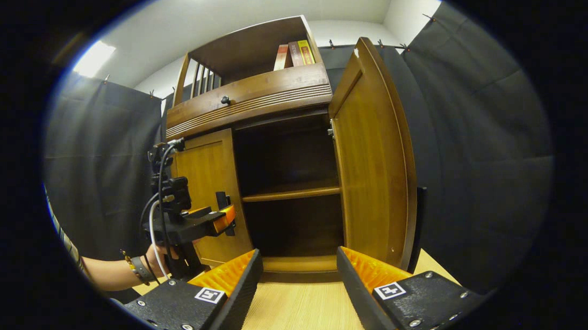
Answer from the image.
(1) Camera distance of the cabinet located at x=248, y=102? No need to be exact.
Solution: Approximately 46 cm
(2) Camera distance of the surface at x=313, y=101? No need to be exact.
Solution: Approximately 42 cm
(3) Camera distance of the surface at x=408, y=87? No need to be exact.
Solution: Approximately 84 cm
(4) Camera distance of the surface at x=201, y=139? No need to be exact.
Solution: Approximately 50 cm
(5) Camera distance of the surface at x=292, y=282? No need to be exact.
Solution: Approximately 50 cm
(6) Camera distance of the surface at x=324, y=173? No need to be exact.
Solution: Approximately 82 cm
